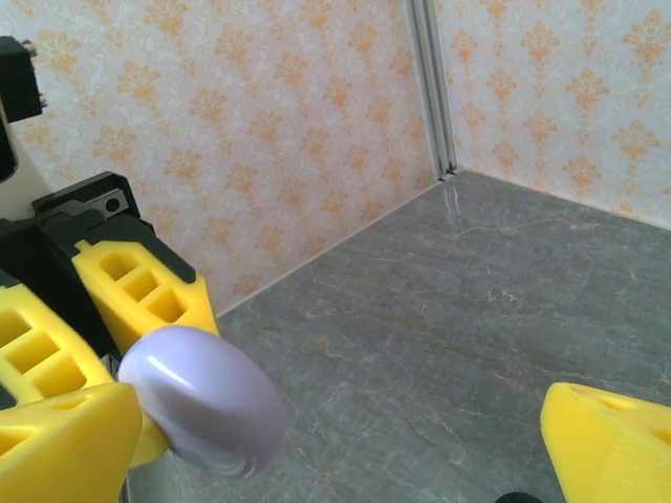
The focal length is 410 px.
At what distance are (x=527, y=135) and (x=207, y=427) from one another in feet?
2.310

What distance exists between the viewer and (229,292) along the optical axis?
741 mm

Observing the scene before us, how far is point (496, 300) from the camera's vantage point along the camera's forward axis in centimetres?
51.2

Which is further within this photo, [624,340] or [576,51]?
[576,51]

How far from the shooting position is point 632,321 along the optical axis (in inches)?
17.02

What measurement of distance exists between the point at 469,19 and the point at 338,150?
0.300 meters

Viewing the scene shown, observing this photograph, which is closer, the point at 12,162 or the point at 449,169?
the point at 12,162

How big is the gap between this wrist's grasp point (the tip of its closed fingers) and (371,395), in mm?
385

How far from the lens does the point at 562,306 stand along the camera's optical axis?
474 mm

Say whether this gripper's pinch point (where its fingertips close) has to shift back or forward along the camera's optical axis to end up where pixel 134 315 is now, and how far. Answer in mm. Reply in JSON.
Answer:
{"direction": "forward", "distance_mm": 32}

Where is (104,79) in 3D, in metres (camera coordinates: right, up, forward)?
(-0.309, 0.222, 0.533)

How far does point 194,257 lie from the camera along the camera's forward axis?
2.247ft

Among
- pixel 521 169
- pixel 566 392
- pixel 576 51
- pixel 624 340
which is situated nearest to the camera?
pixel 566 392

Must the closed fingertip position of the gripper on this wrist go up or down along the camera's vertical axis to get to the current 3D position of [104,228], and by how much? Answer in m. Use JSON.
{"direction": "up", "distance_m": 0.042}

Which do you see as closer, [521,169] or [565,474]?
[565,474]

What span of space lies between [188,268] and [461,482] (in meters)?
0.333

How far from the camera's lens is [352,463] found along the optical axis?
1.305ft

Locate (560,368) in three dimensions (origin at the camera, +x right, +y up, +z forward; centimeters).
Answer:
(22.4, -12.2, 41.3)

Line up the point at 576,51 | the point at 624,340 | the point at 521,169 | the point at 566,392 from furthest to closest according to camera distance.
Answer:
the point at 521,169
the point at 576,51
the point at 624,340
the point at 566,392

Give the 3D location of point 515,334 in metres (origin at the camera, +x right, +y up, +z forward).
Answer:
(0.199, -0.098, 0.462)

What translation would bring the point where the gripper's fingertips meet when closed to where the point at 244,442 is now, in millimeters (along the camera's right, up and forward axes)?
(-24, -13, 8)

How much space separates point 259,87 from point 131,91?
7.20 inches

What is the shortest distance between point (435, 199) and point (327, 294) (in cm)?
28.2

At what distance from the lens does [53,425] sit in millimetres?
70

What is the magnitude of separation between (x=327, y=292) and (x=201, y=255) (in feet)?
0.759

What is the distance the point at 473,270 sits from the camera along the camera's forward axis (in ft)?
1.861

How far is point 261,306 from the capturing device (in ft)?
2.112
